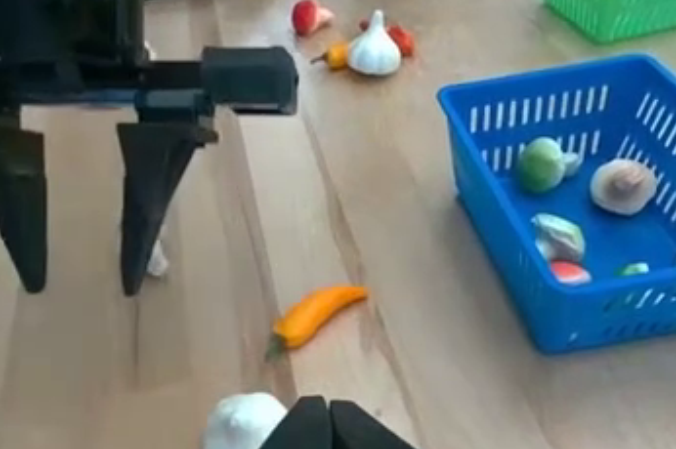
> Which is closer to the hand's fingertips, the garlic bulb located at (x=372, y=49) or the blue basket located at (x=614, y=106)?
the blue basket
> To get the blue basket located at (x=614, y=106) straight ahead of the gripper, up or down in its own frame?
up
